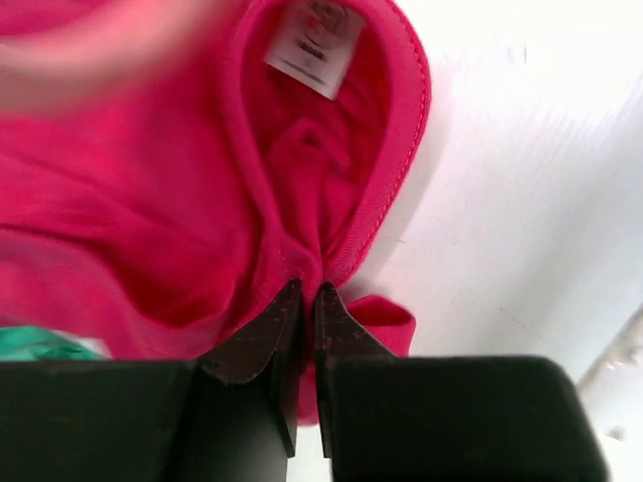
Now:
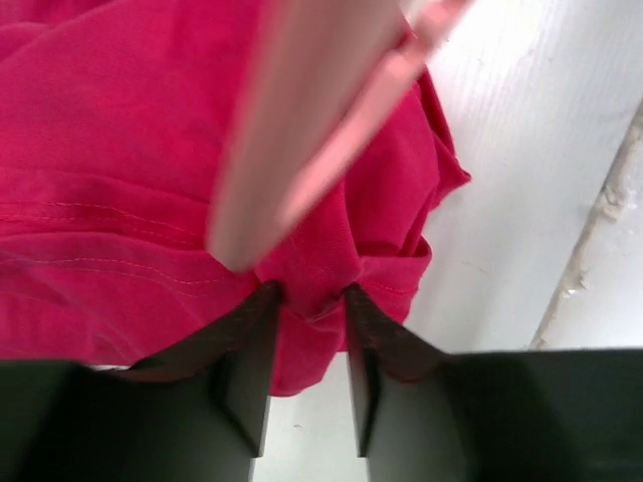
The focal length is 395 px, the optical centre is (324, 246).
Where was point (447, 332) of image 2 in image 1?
hidden
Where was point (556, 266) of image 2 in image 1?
[604, 332]
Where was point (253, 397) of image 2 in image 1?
on the gripper
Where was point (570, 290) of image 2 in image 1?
[616, 362]
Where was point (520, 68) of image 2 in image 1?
[612, 101]
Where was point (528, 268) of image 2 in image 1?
[571, 328]
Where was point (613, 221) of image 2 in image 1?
out of view
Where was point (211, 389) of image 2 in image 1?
on the gripper
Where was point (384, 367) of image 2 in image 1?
on the gripper
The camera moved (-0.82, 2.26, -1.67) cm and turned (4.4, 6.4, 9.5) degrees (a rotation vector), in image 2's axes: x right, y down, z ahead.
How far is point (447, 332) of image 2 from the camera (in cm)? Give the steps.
Match in image 1: hidden, so can't triangulate
Depth ~ 21.9 cm
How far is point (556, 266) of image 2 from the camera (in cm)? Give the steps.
Match in image 1: (604, 332)
Lens distortion: small
With the camera's turn undone = (604, 332) rotated by (-4.4, -6.4, -9.5) degrees = (558, 315)
Shift in y = 315 - 266 = 49 px
Pixels from centre = 315 - 246 = 69 px
Depth = (focal length * move down - pixels from centre * move ahead) / shift = (395 * 2.26 - 69 * (-1.67)) / 49 = (892.7 - (-115.23)) / 49 = 1007.93 / 49 = 20.6 cm
